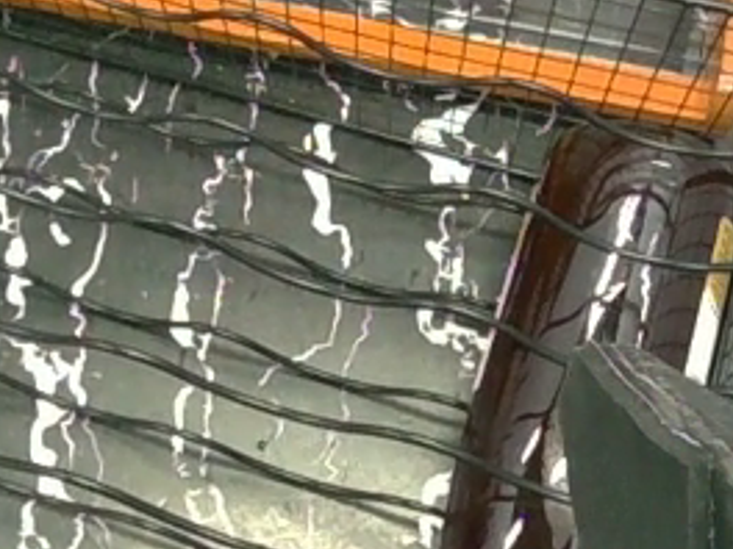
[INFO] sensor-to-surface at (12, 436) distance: 18.3 in.
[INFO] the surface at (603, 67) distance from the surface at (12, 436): 11.2 in.
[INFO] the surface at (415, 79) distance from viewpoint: 19.6 in.
